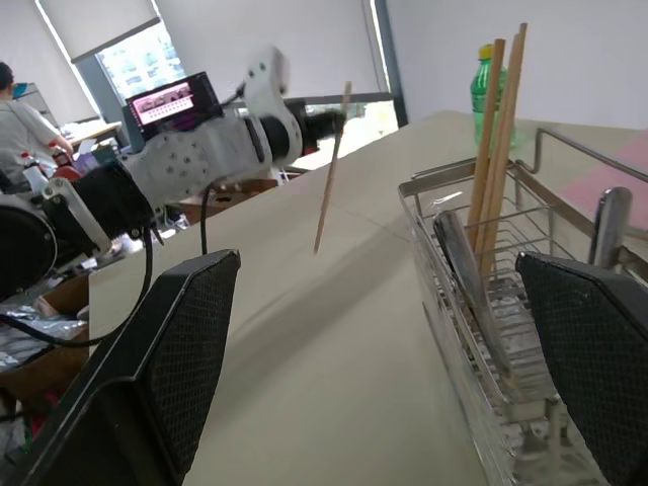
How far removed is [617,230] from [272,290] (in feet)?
1.219

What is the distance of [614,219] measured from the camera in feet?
0.573

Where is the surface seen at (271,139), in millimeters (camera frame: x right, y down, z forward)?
(-43, -93, 359)

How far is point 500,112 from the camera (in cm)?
28.5

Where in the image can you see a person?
[15, 111]

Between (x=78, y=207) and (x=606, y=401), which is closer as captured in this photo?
(x=606, y=401)

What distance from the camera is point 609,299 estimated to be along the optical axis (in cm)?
6.8

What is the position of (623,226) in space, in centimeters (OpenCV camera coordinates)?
(13.4, -0.7, 17.6)

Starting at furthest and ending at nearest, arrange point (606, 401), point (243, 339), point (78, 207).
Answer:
point (243, 339)
point (78, 207)
point (606, 401)

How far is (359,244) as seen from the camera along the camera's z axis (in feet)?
1.727

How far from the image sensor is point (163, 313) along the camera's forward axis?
0.066 metres

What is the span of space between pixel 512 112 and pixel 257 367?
30.8 centimetres

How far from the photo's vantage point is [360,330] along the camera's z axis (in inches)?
15.30

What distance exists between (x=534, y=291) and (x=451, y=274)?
3.88 inches

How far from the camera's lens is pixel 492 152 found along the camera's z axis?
0.952ft

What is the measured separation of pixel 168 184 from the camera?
12.90 inches

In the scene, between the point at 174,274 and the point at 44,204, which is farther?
the point at 44,204

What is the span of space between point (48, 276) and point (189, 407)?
27.4 cm
